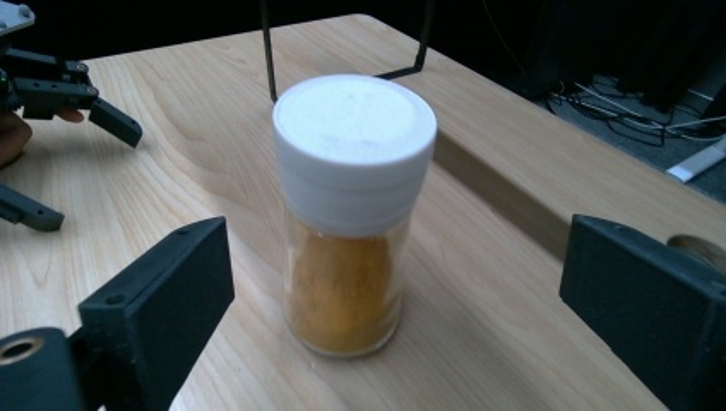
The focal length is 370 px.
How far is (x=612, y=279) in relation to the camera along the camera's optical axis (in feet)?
0.258

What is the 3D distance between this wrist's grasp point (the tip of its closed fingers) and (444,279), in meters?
0.174

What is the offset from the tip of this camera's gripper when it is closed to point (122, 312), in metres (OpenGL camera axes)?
(-0.046, -0.010, 0.056)

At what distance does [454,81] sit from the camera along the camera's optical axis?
0.503 meters

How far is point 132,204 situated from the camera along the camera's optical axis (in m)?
0.296

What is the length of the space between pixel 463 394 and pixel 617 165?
31.4cm

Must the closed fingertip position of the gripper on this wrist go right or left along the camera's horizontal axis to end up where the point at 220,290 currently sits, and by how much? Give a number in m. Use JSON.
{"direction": "left", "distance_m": 0.042}

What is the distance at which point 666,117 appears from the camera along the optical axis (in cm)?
183.1

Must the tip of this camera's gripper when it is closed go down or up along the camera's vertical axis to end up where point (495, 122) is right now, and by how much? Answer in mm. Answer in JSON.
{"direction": "up", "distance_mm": 103}

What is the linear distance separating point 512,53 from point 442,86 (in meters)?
1.038

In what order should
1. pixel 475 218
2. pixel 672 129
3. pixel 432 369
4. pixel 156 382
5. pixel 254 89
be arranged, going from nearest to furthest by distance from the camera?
pixel 156 382
pixel 432 369
pixel 475 218
pixel 254 89
pixel 672 129

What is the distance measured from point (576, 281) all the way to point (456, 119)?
1.207 ft

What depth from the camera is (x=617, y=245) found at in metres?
0.077

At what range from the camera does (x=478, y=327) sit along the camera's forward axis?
0.246m

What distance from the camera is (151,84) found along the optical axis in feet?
1.408

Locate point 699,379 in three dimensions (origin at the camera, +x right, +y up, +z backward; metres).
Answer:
(0.056, -0.029, -0.062)

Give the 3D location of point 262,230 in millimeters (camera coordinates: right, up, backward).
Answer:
(-78, -20, -290)

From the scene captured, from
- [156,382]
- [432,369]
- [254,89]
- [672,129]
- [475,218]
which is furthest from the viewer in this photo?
[672,129]

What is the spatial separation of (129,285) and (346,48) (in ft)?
1.816

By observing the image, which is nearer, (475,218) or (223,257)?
(223,257)

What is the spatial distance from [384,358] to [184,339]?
0.178 m

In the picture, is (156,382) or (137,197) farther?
(137,197)

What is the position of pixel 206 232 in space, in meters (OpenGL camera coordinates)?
(-0.034, -0.006, -0.080)

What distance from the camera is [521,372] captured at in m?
0.227

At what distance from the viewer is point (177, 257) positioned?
0.071m

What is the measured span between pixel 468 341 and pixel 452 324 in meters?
0.014

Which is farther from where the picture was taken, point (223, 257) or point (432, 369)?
point (432, 369)
